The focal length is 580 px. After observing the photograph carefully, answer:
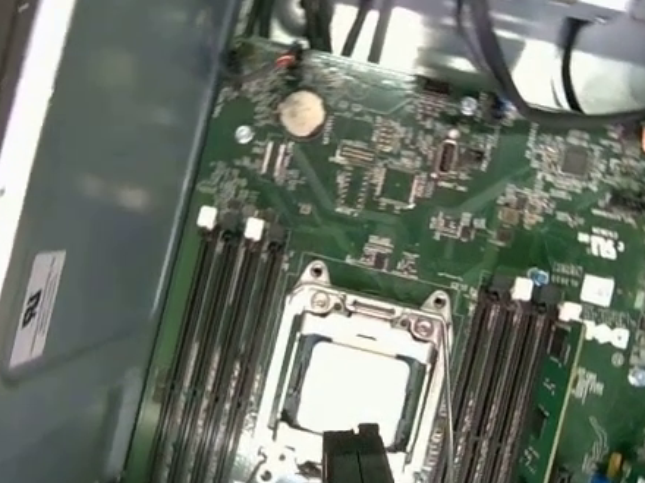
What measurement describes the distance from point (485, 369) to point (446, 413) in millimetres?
26

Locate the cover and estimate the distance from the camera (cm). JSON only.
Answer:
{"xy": [361, 299], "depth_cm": 25.4}

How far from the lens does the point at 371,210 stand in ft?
0.850

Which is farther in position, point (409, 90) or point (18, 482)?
point (409, 90)

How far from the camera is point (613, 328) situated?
0.256m

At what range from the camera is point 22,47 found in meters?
0.111

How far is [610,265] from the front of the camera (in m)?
0.256

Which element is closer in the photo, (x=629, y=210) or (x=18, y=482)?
(x=18, y=482)

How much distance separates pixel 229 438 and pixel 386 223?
11.8 cm

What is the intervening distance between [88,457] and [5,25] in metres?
0.174

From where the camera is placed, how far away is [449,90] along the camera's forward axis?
0.835 feet

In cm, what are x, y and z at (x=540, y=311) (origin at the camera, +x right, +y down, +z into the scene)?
(9.1, 2.9, 24.4)

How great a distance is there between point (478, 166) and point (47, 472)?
204 millimetres

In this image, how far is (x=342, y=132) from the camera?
260 millimetres

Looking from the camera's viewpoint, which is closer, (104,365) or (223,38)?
(104,365)

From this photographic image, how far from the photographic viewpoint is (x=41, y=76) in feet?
0.365

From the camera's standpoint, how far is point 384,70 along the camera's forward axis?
0.850ft

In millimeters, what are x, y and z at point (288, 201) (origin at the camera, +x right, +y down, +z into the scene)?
(-15, -18, 260)
